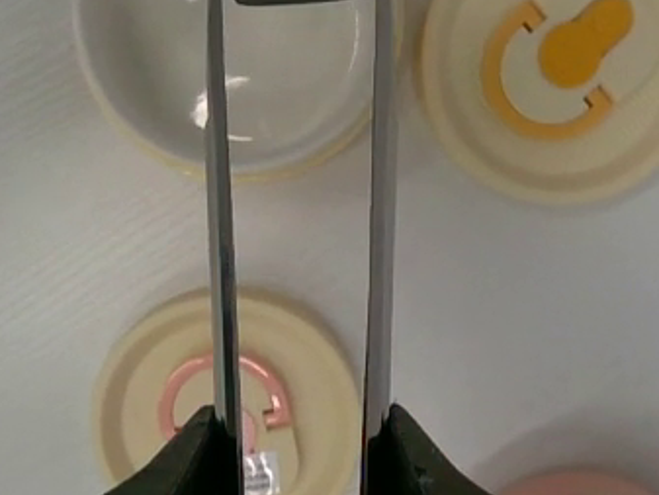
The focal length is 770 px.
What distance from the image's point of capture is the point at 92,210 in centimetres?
32.2

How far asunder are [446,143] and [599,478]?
164 mm

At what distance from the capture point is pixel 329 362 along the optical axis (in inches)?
12.55

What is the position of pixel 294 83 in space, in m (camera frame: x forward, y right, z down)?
(0.312, -0.014, -0.065)

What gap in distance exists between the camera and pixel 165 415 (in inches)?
12.52

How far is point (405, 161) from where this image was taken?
0.325 metres

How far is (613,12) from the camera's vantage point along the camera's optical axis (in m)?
0.309

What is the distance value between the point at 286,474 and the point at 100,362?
0.094m

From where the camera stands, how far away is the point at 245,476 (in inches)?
12.55

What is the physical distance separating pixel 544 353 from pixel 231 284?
0.140 metres

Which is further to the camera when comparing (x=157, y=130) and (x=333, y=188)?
(x=333, y=188)

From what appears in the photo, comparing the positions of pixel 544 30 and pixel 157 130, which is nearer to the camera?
pixel 157 130

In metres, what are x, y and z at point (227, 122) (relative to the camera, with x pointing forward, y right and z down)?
(0.306, -0.040, -0.049)

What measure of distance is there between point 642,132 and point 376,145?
10.9cm

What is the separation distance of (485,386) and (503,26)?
151 millimetres

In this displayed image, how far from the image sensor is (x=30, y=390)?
329 mm

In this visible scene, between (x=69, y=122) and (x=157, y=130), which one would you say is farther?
(x=69, y=122)

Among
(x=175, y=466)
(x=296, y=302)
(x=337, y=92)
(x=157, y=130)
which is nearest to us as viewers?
(x=175, y=466)

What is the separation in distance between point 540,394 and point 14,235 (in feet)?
0.781

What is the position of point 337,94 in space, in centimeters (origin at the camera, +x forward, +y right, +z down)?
(30.9, 0.3, -6.0)

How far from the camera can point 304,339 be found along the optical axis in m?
0.318

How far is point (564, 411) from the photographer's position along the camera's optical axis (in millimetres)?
339

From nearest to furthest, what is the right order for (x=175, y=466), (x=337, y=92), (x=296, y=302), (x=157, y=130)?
1. (x=175, y=466)
2. (x=157, y=130)
3. (x=337, y=92)
4. (x=296, y=302)
